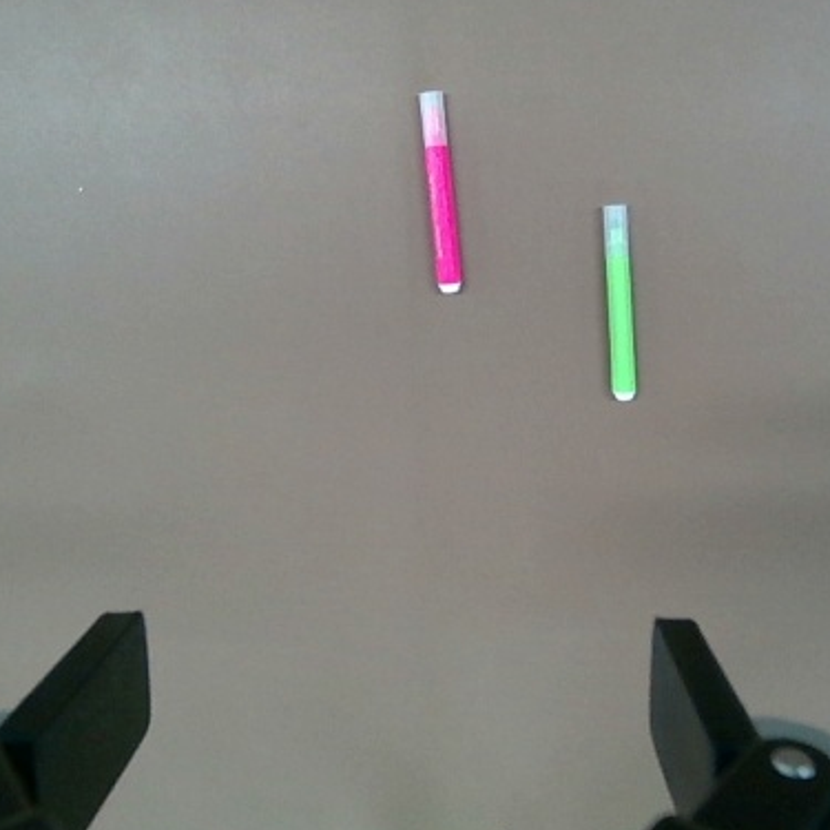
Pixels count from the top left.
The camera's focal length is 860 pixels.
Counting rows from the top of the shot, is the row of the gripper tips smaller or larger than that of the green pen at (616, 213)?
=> larger
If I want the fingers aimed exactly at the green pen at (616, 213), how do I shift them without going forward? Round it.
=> right: 12 cm and up: 9 cm
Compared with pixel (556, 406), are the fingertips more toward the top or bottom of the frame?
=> bottom
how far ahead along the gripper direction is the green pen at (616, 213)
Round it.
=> 42 cm
